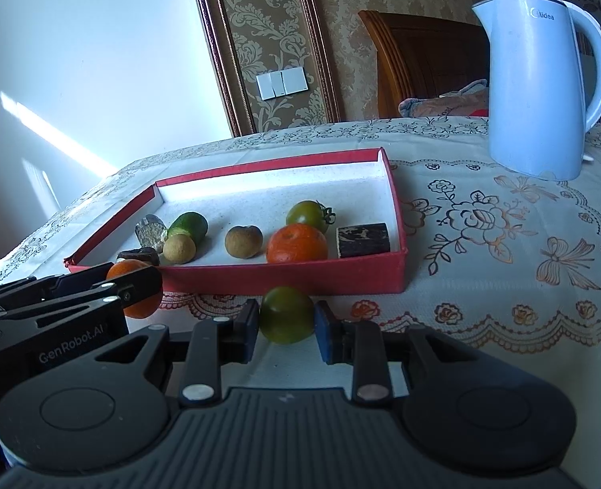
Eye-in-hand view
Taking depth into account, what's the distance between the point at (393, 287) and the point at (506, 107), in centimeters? 28.8 centimeters
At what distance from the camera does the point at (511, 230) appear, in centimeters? 20.5 centimeters
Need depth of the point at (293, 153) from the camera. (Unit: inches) 18.4 inches
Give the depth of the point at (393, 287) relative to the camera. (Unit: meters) 0.181 meters
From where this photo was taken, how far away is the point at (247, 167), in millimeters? 354 millimeters
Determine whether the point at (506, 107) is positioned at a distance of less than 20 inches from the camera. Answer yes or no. yes
